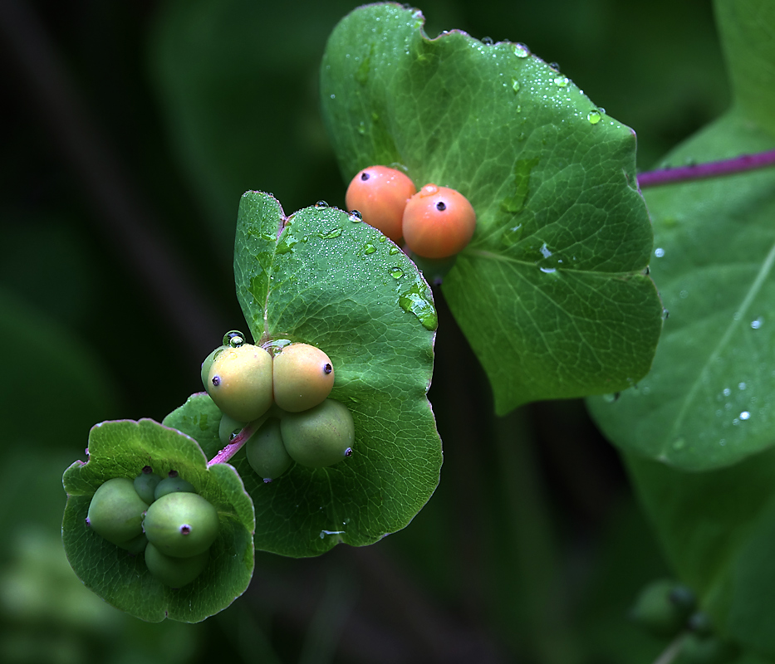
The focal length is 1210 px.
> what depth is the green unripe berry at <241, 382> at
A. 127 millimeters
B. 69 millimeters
A
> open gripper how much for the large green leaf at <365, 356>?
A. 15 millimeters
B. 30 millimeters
B
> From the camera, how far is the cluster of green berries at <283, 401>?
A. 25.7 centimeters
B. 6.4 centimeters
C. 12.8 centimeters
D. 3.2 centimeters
C
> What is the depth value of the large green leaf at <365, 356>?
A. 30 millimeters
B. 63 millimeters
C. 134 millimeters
C
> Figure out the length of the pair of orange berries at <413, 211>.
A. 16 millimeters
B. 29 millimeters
A
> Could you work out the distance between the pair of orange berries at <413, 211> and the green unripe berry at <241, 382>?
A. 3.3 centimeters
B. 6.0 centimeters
A
